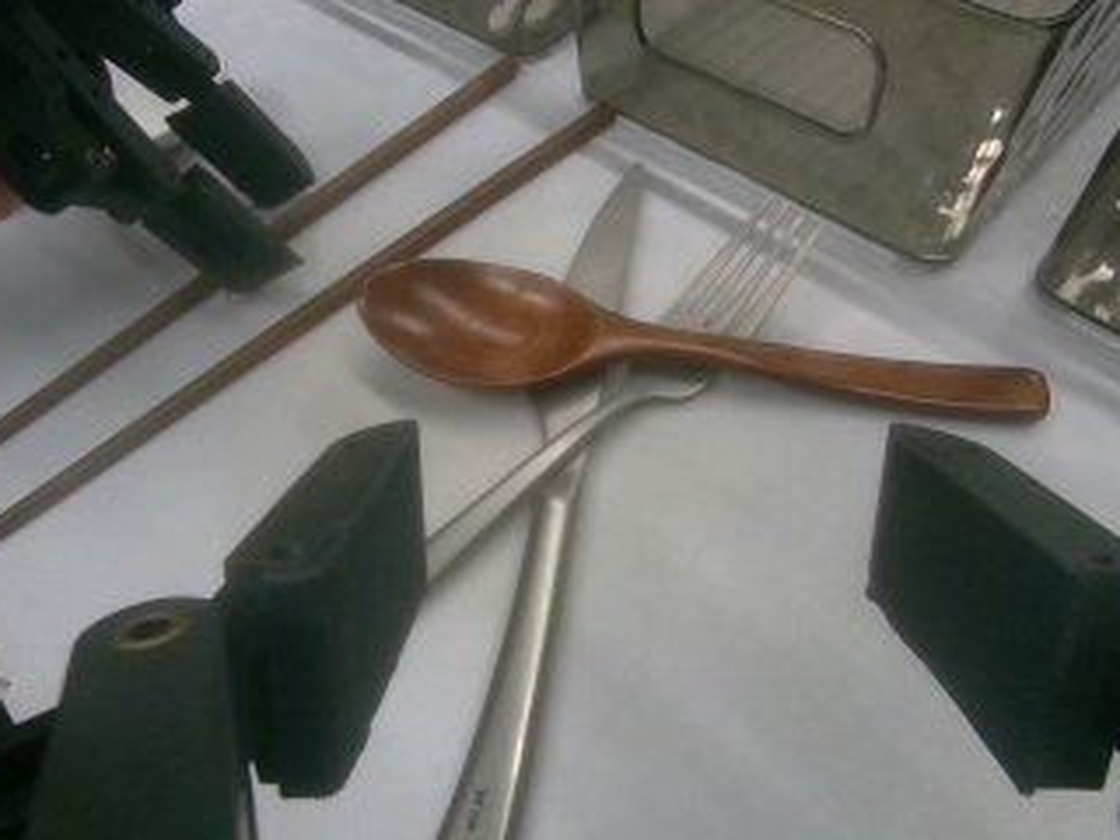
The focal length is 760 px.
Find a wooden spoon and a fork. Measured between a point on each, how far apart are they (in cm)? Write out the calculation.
Wooden spoon: pixel (484, 323), depth ≈ 20.6 cm
Fork: pixel (726, 302), depth ≈ 22.6 cm
Gap across the image ≈ 7.0 cm
Depth gap = 22.6 - 20.6 = 2.0 cm
Straight-line distance = sqrt(gap across the image^2 + depth gap^2) = sqrt(7.0^2 + 2.0^2) = 7.3 cm
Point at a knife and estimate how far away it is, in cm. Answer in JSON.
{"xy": [491, 785], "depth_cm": 15.6}
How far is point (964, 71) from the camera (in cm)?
17.9
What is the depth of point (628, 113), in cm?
27.2
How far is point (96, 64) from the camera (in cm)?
22.0
